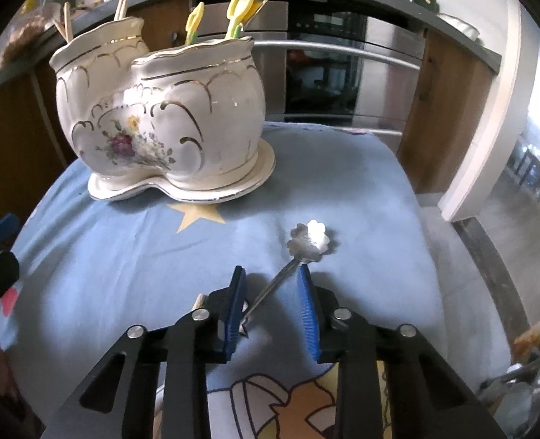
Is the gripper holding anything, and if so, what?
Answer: It appears to be holding nothing, as its black jaws are open with a metal utensil lying on the cloth beyond them.
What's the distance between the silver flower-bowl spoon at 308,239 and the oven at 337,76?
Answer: roughly 48 centimeters
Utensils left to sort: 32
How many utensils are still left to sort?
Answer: 32 utensils
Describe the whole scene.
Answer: A table with a blue printed cloth stands in what looks like a kitchen, with a built-in appliance and wooden cabinets behind it. On the cloth are a white ceramic holder with gold trim and painted flowers, and a silver utensil with a flower-shaped end. Black gripper jaws reach in from the bottom of the view.
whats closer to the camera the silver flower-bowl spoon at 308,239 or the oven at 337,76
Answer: the silver flower-bowl spoon
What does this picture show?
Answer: A black gripper reaches over a blue-covered table with a small metal utensil and an ornate white ceramic holder on it.
